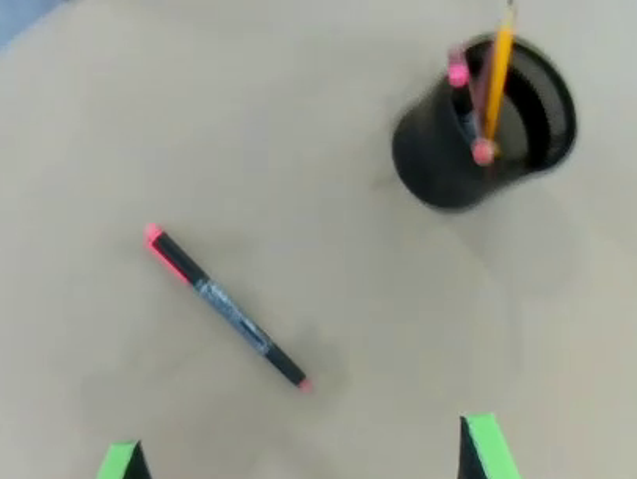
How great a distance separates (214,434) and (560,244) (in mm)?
284

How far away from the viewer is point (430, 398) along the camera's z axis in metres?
0.369

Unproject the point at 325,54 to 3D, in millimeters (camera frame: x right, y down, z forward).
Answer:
(6, -131, 389)

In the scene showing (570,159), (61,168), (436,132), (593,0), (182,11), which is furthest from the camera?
(593,0)

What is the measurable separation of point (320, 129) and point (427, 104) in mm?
81

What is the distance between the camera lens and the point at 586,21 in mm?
443

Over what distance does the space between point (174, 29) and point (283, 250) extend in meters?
0.172

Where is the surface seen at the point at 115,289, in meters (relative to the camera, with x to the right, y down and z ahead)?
(-0.127, 0.030, 0.341)

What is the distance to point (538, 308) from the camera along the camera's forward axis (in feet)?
1.291

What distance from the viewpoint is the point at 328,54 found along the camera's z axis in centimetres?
38.9

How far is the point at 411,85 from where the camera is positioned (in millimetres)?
398

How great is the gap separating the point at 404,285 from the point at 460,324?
4.9cm

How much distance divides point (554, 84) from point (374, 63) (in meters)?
0.133

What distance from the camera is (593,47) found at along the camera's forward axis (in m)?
0.440

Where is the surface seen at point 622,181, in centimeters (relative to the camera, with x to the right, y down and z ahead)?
(25.1, -5.1, 42.5)

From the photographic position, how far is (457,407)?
1.217 ft

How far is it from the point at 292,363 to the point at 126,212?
14.2cm

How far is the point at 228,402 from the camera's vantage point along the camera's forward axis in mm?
344

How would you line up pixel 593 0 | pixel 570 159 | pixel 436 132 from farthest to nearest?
pixel 593 0
pixel 570 159
pixel 436 132

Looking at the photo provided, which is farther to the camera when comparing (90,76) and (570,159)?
(570,159)

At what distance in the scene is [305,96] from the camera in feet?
1.253

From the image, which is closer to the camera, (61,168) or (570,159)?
(61,168)

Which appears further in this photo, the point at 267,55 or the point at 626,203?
the point at 626,203
